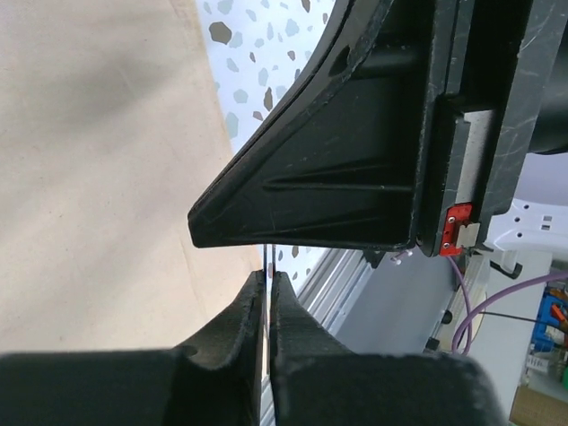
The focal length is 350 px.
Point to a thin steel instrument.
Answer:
(266, 256)

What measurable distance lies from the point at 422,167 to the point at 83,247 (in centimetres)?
20.3

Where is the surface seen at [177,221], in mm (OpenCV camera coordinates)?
(-80, 6, 264)

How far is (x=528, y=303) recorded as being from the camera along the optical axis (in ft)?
7.253

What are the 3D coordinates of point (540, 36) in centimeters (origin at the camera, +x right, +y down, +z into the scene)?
(6.1, -4.2, 8.2)

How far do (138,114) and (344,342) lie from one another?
1.396 ft

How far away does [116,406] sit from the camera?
30 millimetres

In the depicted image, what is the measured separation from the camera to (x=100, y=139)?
214 mm

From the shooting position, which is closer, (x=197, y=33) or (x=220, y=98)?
(x=197, y=33)

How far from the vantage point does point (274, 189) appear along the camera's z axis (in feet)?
0.409

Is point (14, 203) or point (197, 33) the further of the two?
point (197, 33)

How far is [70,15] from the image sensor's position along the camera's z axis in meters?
0.191

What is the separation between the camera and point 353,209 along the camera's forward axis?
0.131 m

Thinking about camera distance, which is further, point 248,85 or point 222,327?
point 248,85

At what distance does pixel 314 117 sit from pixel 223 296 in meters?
0.236

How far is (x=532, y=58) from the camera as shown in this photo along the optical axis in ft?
0.277

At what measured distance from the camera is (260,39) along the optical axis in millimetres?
300

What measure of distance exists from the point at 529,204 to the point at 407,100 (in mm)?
385
